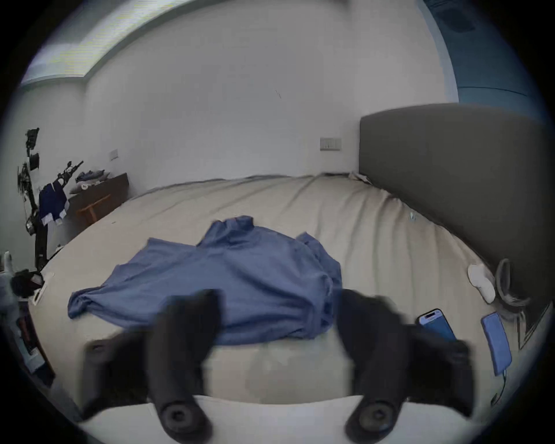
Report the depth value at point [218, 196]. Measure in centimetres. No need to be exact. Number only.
87

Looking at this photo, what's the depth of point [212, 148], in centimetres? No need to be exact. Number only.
118

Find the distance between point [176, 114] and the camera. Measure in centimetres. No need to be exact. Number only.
102

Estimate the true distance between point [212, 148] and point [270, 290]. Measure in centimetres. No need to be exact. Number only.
126

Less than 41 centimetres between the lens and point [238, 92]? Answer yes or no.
no

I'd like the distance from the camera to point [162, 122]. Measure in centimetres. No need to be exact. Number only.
103

